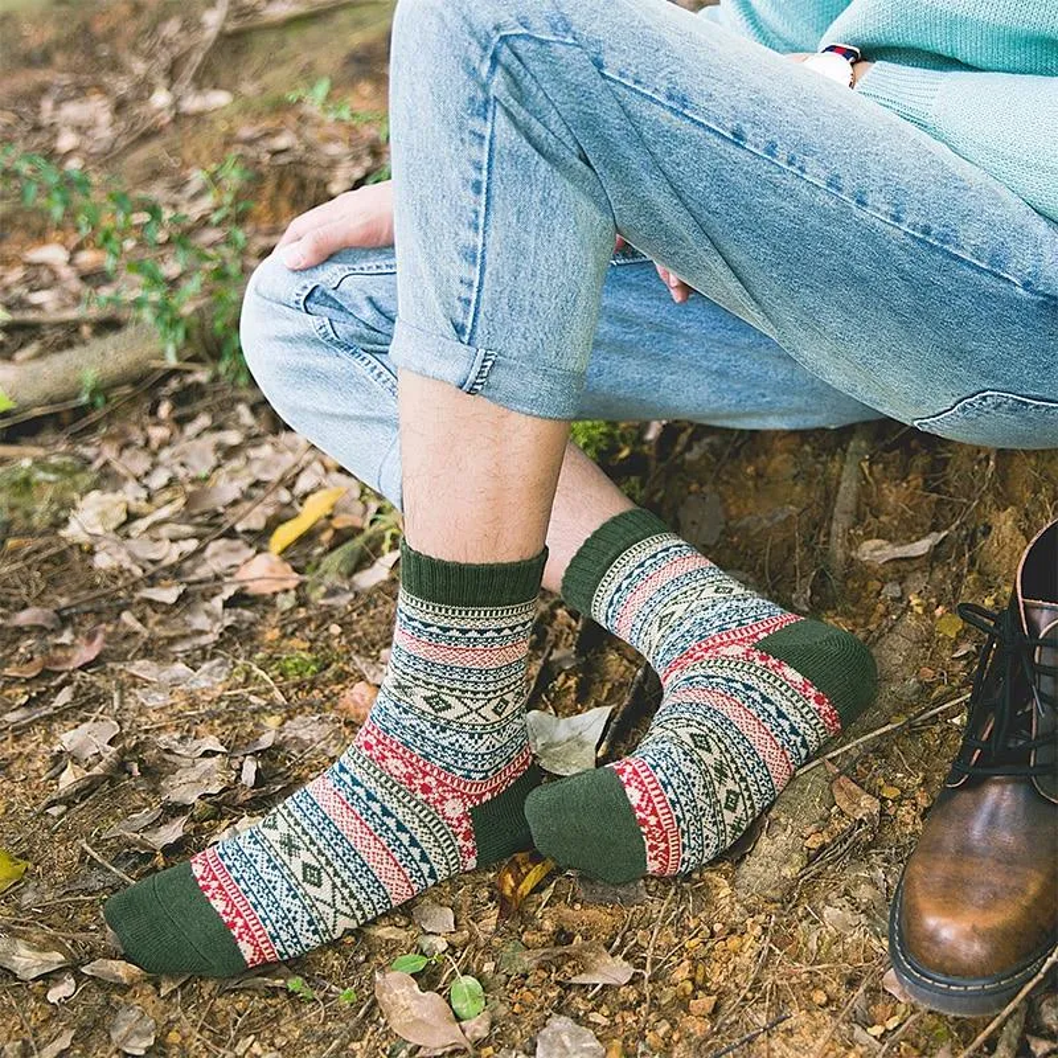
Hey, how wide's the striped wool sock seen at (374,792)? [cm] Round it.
About 10 centimetres.

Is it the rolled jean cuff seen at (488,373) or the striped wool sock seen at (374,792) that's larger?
The striped wool sock.

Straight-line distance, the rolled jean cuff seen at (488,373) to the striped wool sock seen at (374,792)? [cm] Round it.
About 28 centimetres.

